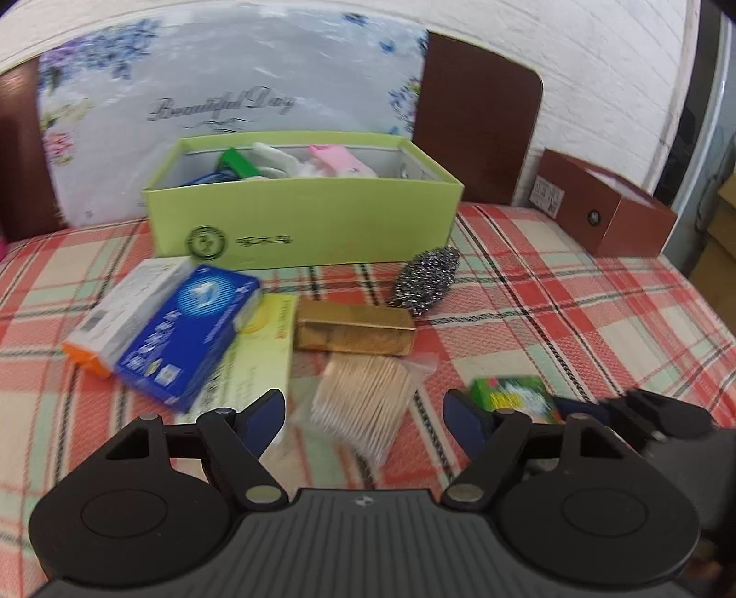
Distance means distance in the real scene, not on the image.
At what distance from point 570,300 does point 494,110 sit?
285 millimetres

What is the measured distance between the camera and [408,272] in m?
0.277

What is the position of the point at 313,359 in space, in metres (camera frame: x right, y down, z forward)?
(-0.035, 0.034, 0.239)

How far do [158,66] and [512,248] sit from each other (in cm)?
47.9

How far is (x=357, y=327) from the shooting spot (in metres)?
0.231

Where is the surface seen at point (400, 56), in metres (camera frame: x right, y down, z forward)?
(0.045, -0.307, 0.326)

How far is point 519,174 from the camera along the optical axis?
487mm

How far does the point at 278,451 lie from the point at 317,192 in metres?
0.193

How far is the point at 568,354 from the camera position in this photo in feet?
0.924

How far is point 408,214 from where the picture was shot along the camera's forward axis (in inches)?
11.72

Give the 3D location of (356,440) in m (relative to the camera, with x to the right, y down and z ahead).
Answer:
(-0.004, 0.075, 0.188)

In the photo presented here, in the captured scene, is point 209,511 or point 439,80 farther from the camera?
point 439,80

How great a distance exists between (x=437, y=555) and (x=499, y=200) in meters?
0.561

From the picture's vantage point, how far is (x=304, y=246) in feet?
0.970

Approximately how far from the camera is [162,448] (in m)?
0.074

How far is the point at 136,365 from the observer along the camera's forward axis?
0.560ft

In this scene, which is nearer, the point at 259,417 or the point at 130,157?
the point at 259,417

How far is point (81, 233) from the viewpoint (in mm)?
314

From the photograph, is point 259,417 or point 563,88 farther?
point 563,88

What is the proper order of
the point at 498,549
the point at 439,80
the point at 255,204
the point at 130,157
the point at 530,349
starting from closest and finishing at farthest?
the point at 498,549, the point at 255,204, the point at 530,349, the point at 130,157, the point at 439,80

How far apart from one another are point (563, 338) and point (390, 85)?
0.348m

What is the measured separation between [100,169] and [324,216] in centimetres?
30.8

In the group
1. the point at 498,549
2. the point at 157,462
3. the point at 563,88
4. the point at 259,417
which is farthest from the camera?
the point at 563,88
